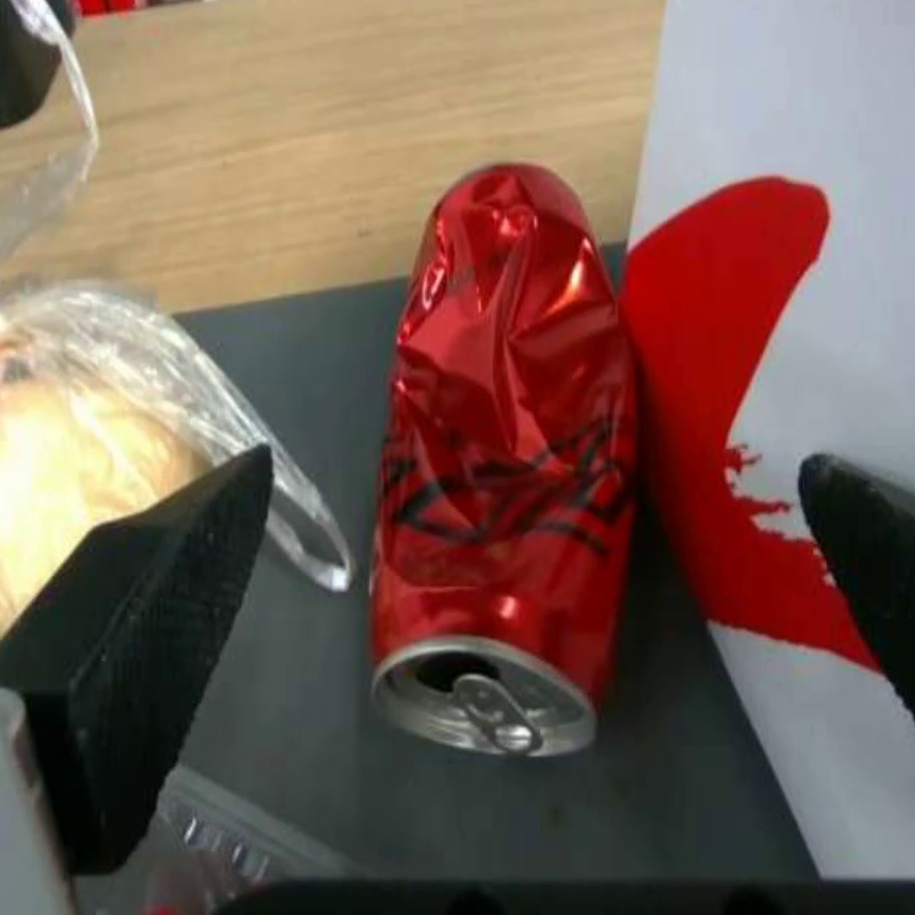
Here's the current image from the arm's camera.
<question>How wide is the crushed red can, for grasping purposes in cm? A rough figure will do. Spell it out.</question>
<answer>Seven centimetres</answer>
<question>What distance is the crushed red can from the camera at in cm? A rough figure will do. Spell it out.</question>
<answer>Seventeen centimetres</answer>
